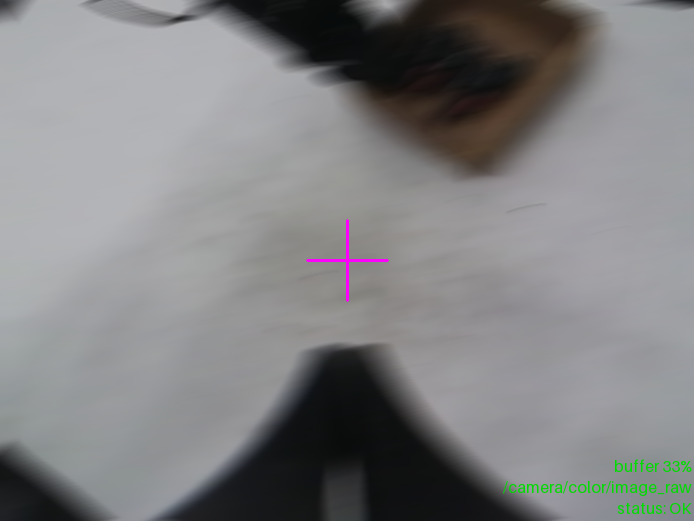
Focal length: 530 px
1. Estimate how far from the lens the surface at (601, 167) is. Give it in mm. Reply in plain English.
Its depth is about 433 mm.
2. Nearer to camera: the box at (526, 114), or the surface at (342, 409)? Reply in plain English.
The closer one is the surface at (342, 409).
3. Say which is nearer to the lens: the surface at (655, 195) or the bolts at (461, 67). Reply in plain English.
It looks like the surface at (655, 195) is nearer.
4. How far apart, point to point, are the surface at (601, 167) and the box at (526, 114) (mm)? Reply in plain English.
That's roughly 73 mm.
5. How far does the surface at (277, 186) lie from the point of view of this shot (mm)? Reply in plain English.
Looks like 510 mm.
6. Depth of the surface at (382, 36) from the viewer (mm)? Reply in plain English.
Maybe 388 mm.
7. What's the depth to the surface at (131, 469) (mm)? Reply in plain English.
That's 448 mm.
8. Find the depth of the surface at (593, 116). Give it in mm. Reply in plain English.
449 mm from the camera.
